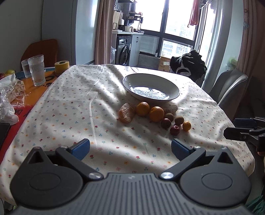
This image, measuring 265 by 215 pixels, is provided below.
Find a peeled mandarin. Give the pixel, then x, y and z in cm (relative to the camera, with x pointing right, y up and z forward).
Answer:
[126, 112], at (-1.0, -0.7, 31.4)

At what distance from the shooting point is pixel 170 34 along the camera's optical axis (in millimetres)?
2347

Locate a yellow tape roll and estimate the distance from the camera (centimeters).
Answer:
(61,65), 51.0 centimeters

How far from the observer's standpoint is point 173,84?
0.452 m

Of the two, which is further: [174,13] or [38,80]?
[174,13]

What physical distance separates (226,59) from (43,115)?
1.666m

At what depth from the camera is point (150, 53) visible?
9.147ft

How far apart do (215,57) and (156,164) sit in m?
1.473

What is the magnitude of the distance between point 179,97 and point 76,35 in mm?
974

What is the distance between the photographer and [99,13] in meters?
0.978

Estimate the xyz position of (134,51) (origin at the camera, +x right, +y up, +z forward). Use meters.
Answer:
(0.080, 1.251, 2.404)

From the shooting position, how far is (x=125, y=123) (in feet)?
0.997

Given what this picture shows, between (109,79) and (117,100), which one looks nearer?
(117,100)

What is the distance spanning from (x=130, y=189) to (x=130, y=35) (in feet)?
7.634

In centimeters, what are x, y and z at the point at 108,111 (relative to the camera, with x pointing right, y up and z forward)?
(-6.0, -0.4, 33.0)

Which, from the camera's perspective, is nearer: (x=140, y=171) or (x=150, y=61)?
(x=140, y=171)

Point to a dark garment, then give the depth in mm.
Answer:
(189, 64), 1205 mm

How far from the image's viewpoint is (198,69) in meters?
1.171

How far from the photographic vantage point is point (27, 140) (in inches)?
8.15

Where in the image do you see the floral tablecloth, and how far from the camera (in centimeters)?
[66,116], 29.4 centimeters

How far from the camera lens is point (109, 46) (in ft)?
4.316
